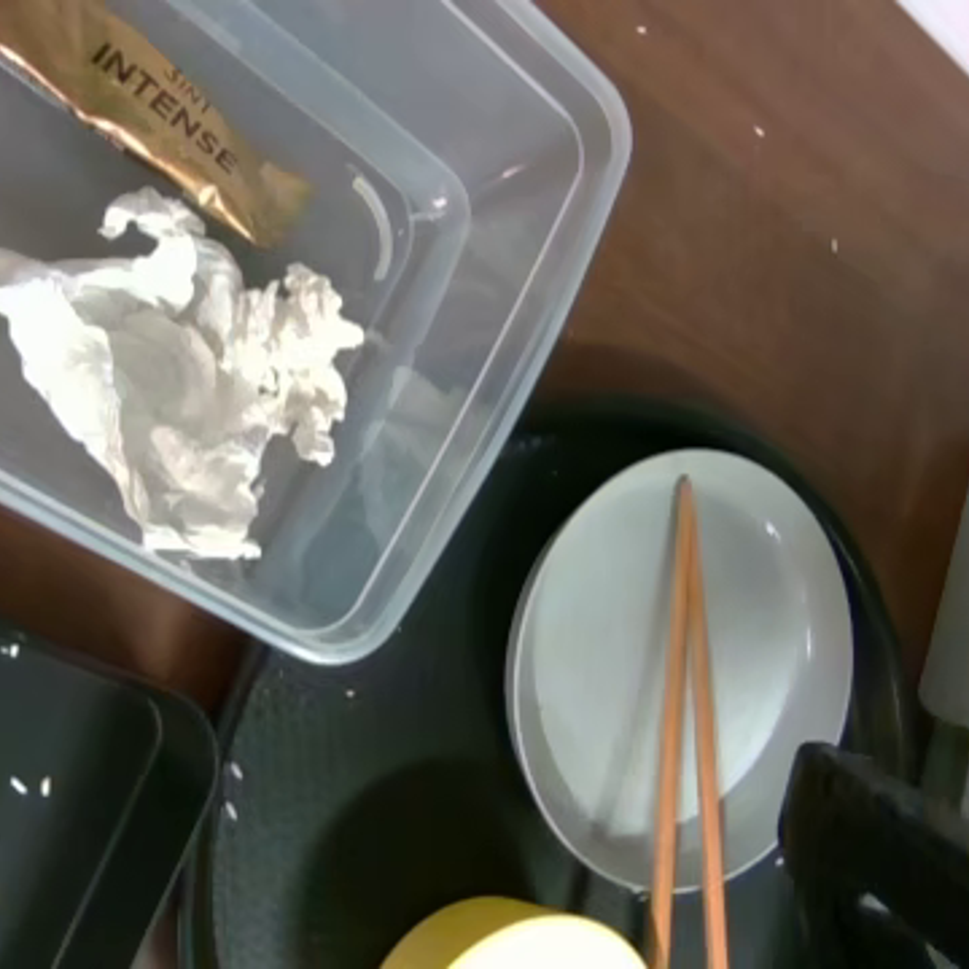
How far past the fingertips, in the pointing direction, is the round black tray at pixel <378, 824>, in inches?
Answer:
Around 6.7 in.
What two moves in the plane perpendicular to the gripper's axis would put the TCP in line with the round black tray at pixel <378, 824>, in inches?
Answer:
Right 0.2 in, down 7.4 in.
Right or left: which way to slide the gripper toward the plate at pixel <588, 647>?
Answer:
Right.
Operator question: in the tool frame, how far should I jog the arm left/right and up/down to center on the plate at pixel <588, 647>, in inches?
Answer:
Right 3.7 in, down 5.9 in.
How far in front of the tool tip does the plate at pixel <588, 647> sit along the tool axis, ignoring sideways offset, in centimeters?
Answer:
Around 23.1 cm.
